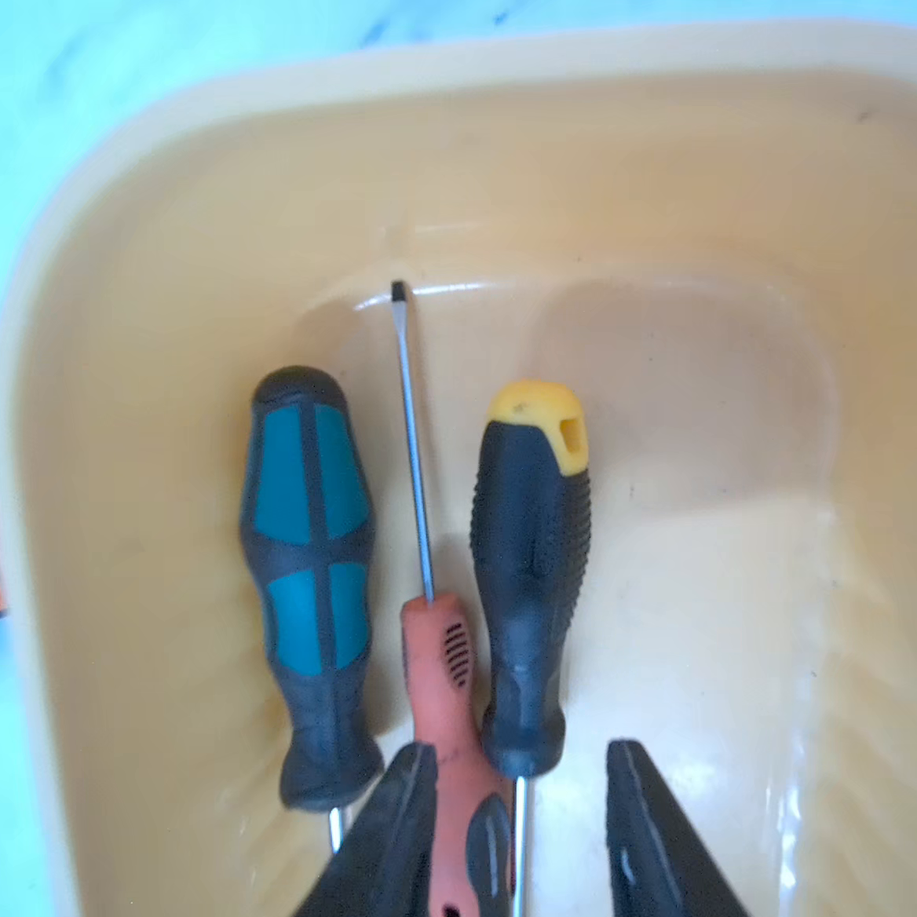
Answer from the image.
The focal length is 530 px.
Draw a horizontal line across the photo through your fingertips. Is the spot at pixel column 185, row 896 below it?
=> Yep.
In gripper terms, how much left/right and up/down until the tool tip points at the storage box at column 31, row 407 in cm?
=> 7.9 cm left and 5.9 cm up.
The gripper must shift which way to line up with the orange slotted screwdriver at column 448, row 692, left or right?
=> Looks like left.
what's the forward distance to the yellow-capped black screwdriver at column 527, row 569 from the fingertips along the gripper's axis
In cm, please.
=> 2.7 cm ahead.
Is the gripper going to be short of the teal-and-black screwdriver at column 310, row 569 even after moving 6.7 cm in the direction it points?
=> nope
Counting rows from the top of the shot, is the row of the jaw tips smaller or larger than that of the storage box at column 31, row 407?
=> The row number is larger for the jaw tips.
